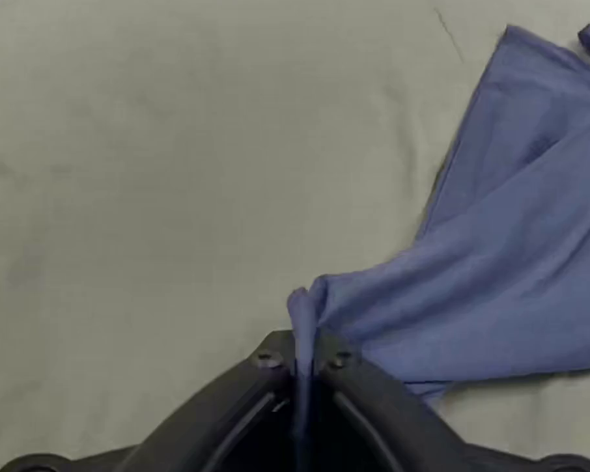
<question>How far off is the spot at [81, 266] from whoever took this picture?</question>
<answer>0.186 m from the camera.</answer>
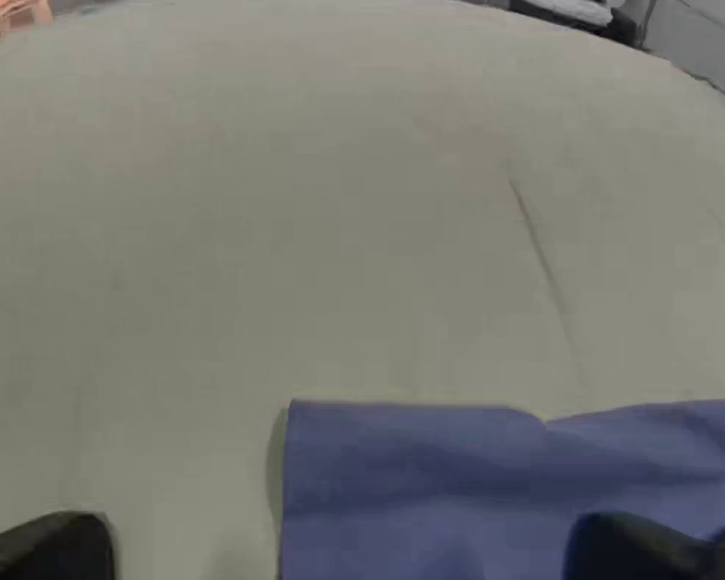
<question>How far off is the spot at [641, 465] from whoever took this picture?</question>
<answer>0.143 m from the camera.</answer>
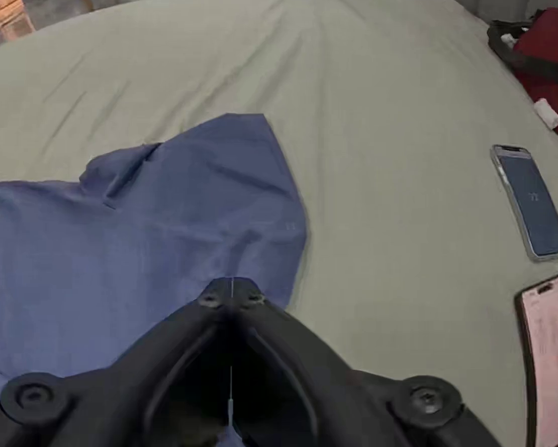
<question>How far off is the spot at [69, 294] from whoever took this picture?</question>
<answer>0.190 m from the camera.</answer>
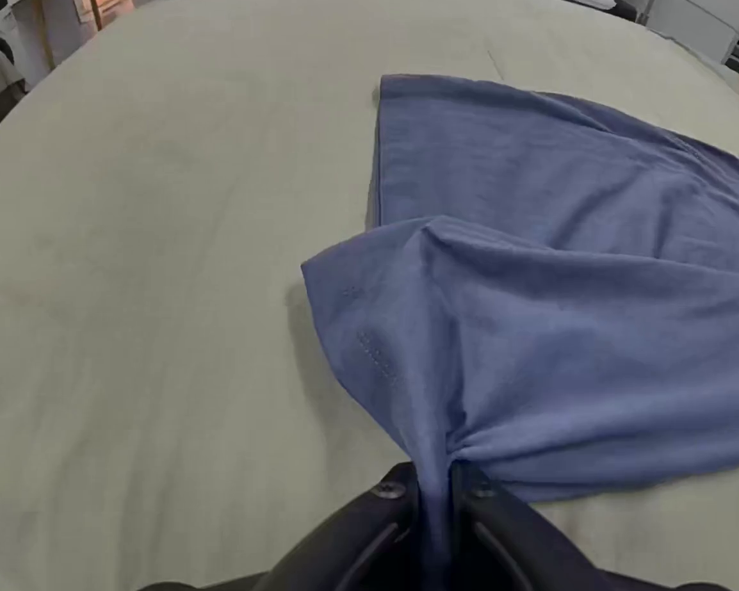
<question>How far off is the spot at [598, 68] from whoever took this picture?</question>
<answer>0.364 m from the camera.</answer>
